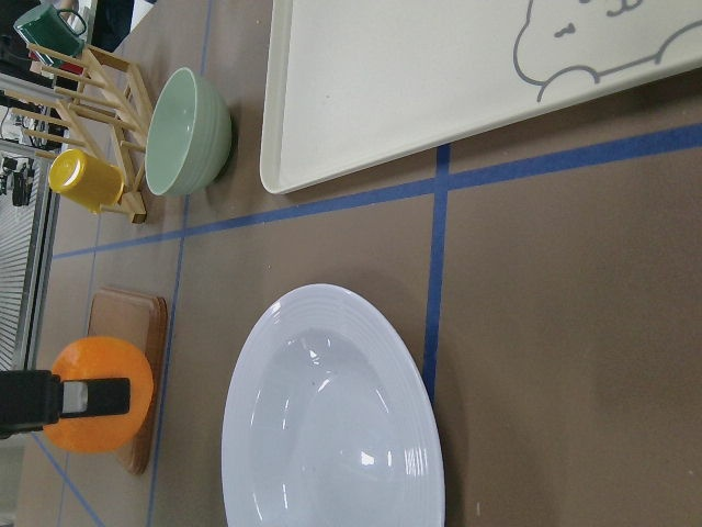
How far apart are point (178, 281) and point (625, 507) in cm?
51.6

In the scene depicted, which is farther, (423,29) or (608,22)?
(423,29)

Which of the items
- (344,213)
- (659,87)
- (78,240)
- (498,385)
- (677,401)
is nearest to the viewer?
(677,401)

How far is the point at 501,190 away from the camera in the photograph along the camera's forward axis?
27.5 cm

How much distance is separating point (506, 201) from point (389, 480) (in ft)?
0.566

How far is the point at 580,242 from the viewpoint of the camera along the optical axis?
238 mm

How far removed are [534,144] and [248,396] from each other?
0.882ft

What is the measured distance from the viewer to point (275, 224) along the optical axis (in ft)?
1.481

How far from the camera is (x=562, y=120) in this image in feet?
0.831

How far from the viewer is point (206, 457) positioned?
49.4 centimetres

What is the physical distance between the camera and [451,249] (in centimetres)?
29.6

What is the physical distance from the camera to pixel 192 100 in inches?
21.80

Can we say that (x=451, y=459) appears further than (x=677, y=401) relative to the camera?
Yes

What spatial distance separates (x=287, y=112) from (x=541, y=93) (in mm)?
252

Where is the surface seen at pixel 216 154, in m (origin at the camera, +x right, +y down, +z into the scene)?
(-0.135, -0.108, 0.507)

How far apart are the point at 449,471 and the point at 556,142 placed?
0.183m

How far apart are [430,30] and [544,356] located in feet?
0.715

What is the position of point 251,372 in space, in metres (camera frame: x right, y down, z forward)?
(-0.076, 0.085, 0.386)

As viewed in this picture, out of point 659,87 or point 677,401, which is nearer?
point 677,401

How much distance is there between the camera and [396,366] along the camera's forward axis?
10.64 inches

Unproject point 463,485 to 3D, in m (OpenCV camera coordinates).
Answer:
(0.059, 0.119, 0.268)

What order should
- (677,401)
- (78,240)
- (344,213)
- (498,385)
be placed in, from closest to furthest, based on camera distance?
(677,401) → (498,385) → (344,213) → (78,240)

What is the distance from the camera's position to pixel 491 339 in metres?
0.267
